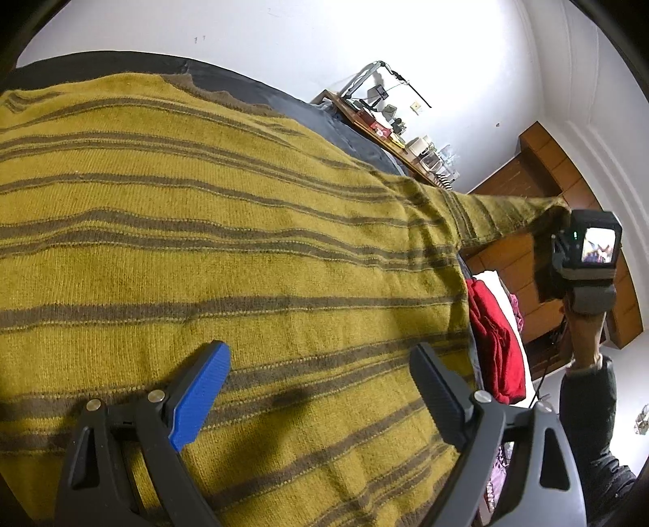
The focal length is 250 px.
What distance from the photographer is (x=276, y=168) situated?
21.3cm

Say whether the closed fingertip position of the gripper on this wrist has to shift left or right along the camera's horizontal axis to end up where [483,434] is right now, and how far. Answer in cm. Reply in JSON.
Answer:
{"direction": "right", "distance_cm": 5.0}

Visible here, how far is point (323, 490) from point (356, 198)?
0.275 metres

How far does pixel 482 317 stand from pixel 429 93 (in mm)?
2154

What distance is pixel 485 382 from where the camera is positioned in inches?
12.39

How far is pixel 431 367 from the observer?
0.093 m

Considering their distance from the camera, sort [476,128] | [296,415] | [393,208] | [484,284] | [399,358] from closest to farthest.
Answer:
[296,415] < [399,358] < [393,208] < [484,284] < [476,128]

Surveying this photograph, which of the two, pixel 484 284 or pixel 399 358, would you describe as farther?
pixel 484 284

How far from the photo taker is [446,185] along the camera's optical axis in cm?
239.3

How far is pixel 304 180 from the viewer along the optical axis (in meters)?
0.230

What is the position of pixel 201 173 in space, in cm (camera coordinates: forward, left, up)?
(15.5, 8.4, 7.5)

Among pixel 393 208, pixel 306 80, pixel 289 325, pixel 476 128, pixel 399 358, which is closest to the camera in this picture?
pixel 289 325

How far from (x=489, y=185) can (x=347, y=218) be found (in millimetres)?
4367

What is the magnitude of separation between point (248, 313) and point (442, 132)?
2845 mm

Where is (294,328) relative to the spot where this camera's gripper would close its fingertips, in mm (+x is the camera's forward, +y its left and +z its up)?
(14, 14, 5)

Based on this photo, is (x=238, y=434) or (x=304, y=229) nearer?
(x=238, y=434)

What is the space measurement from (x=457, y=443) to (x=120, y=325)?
0.464ft

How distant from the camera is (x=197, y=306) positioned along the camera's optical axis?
4.48 inches

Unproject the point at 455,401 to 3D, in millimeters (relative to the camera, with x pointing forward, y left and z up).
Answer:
(71, -48, -44)

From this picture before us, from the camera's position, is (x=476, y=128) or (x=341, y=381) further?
(x=476, y=128)

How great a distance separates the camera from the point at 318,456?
109mm

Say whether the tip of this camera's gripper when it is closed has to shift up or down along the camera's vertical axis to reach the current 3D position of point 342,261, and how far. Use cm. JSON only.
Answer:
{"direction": "up", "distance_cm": 4.8}

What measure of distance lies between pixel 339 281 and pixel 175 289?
0.385ft

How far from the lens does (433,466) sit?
5.76 inches

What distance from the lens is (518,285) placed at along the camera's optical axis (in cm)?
271.2

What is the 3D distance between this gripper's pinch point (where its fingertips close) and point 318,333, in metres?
0.023

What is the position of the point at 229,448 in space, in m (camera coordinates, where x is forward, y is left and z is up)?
(0.088, 0.040, -0.077)
